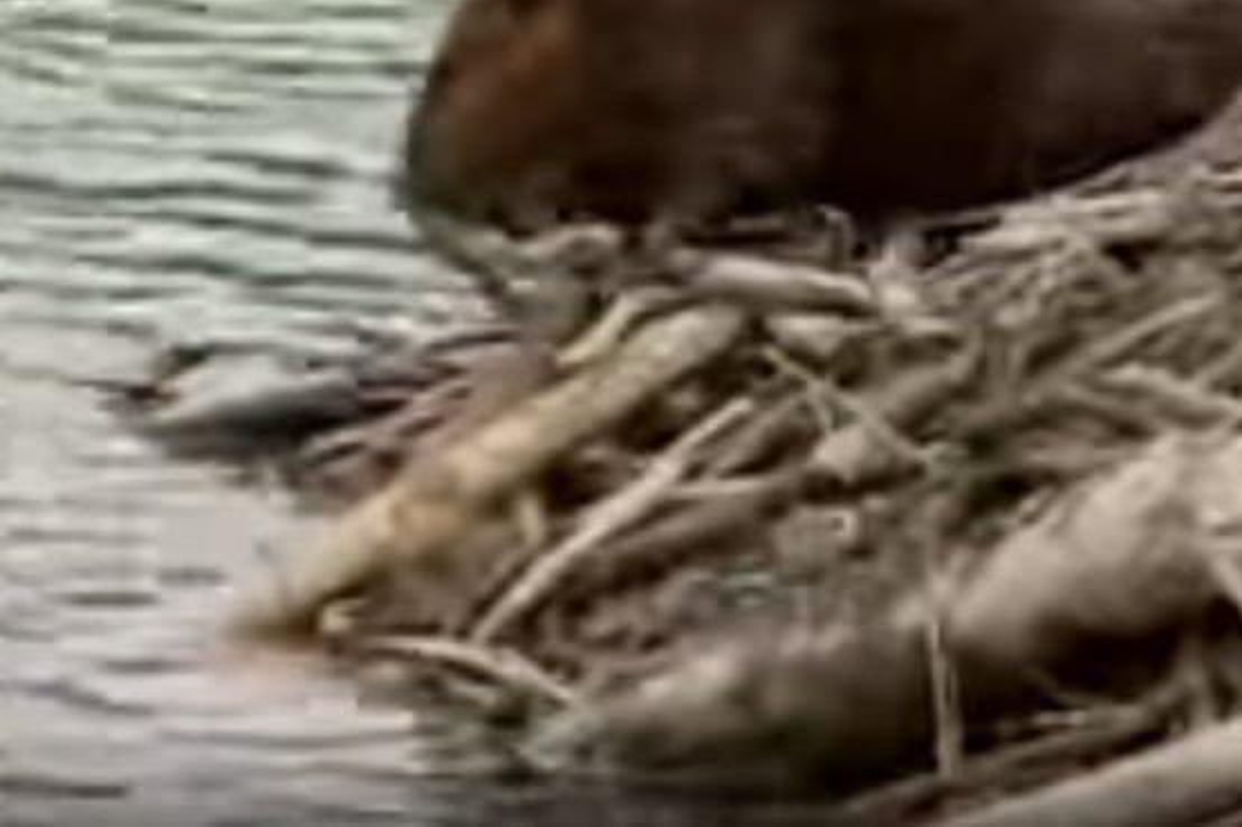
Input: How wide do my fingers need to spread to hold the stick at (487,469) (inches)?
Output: 1.7 in
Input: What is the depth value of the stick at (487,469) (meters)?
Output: 3.728 m
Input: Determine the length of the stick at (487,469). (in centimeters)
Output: 36.0 cm
